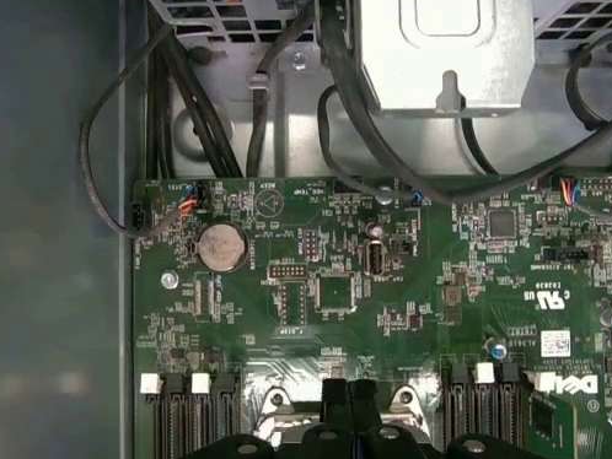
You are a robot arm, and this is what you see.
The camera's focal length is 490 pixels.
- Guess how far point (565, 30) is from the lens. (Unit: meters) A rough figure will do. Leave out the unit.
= 0.20
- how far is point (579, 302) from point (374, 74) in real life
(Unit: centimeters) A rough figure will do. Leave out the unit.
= 15
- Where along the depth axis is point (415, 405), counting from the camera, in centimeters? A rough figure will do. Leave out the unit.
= 21
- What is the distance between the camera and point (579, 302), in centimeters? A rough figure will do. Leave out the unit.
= 21
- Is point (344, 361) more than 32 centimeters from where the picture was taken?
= Nope.
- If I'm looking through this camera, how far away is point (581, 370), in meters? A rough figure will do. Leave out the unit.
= 0.21
